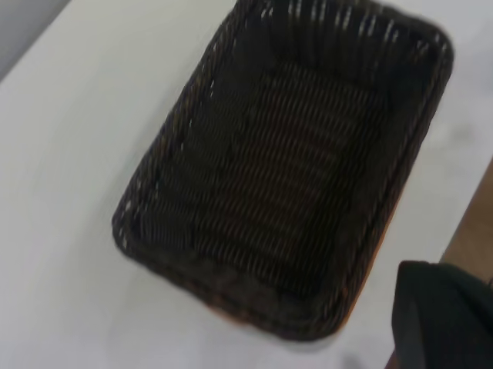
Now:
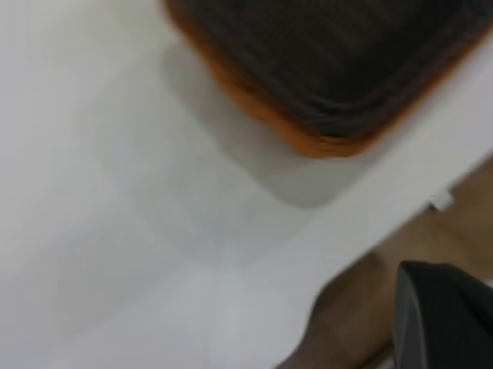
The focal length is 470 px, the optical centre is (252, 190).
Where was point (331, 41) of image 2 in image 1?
[290, 192]
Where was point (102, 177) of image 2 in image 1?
out of view
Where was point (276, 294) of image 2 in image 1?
out of view
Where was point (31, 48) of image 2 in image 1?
[64, 304]
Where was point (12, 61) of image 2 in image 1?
[55, 322]
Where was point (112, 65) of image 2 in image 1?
[131, 290]
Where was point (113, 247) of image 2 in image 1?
out of view
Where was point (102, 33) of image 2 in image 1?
[112, 267]
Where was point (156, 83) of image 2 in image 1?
[170, 289]
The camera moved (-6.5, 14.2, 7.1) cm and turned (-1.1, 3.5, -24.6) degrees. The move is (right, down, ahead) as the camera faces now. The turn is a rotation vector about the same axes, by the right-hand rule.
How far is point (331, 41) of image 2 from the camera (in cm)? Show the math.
Same point in image 1: (290, 192)
Lens distortion: small
With the camera's turn undone = (290, 192) rotated by (1.1, -3.5, 24.6) degrees = (260, 193)
Disparity in y = 193 − 41 = 152 px
Pixels from centre = 193 − 190 = 3 px
Depth = (focal length × move down − pixels from centre × move ahead) ÷ disparity = (470 × 14.2 − 3 × 7.1) ÷ 152 = (6674 − 21.3) ÷ 152 = 6652.7 ÷ 152 = 43.8 cm
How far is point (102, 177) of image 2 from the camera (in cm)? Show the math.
Same point in image 1: out of view, so can't triangulate
Estimated depth ≈ 40.7 cm
